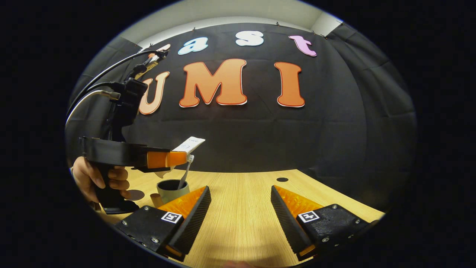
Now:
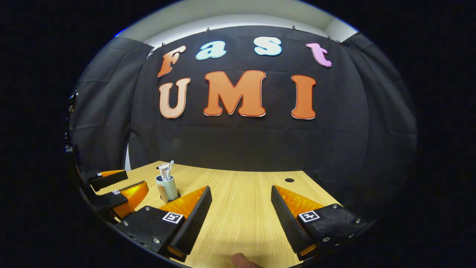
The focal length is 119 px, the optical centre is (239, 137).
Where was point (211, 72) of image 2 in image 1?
[190, 63]
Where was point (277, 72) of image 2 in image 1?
[258, 59]
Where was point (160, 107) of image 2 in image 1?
[138, 104]
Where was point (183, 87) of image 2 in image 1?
[162, 80]
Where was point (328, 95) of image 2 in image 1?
[316, 82]
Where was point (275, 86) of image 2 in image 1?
[257, 73]
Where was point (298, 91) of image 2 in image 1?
[282, 77]
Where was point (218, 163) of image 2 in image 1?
[196, 163]
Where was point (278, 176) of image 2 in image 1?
[268, 176]
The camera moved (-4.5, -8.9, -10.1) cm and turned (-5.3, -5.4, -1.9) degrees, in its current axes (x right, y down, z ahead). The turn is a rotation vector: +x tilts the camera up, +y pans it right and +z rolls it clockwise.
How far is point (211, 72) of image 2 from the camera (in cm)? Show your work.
Match in image 1: (190, 63)
Lens distortion: too large to triangulate
Depth by eye ≈ 58.5 cm
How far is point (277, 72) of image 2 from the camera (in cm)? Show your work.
Match in image 1: (258, 59)
Lens distortion: too large to triangulate
Depth by eye ≈ 53.4 cm
